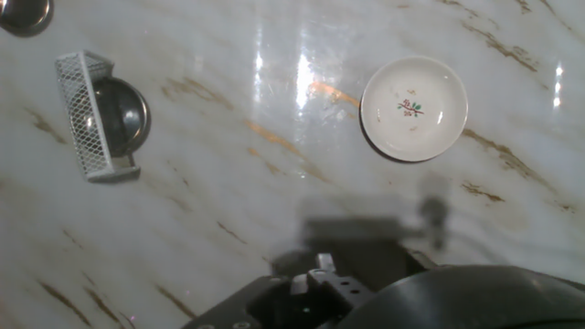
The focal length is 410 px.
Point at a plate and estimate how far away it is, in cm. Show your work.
Location: (413, 113)
Edges: (361, 109), (467, 109)
Size in the image = 467 - 361 = 106 px
Real size ~ 10.2 cm
Distance from the camera = focal length * real size / size in the image = 410 * 10.2 / 106 = 39.5 cm
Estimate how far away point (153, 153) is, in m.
0.43
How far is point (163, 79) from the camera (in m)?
0.42
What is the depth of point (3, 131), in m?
0.43
